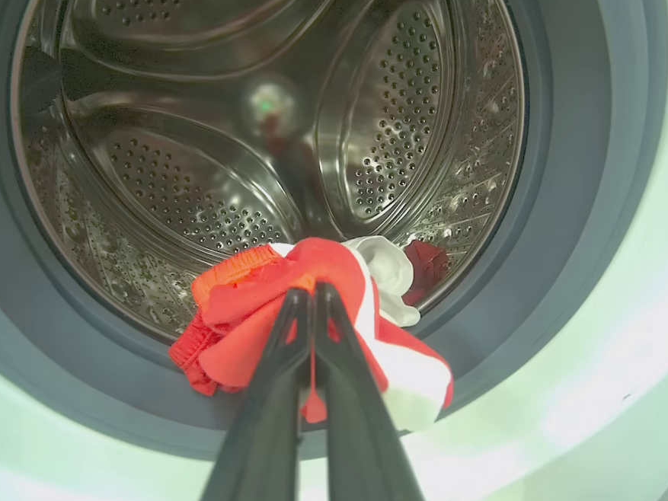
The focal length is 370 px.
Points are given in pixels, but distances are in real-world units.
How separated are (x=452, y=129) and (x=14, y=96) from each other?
46.2 cm

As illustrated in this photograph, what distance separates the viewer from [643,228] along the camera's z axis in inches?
7.59

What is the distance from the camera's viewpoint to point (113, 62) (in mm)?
406

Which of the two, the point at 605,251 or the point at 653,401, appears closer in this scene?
the point at 605,251

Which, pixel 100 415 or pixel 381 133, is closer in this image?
pixel 100 415

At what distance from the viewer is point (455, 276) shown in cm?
27.9

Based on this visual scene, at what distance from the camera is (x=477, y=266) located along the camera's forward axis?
10.16 inches

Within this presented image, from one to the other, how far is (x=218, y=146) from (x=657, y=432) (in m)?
0.512

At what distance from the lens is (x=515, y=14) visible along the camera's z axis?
0.178 m

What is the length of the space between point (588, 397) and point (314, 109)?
16.07 inches

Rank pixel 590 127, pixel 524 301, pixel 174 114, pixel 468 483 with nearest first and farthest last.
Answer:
pixel 590 127
pixel 524 301
pixel 468 483
pixel 174 114

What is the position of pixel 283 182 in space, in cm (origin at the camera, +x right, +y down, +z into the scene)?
(-6.9, -9.3, 51.0)

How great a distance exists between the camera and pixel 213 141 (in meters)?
0.471

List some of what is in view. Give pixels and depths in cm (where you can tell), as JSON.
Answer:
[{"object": "perforated steel drum", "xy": [189, 188], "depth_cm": 49.4}, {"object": "clothes", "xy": [250, 311]}]

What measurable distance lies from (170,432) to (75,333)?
0.078m

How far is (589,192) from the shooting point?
0.589ft

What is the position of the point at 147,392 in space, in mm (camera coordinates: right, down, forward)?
(-110, 84, 210)

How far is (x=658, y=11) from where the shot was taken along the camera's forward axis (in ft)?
0.462
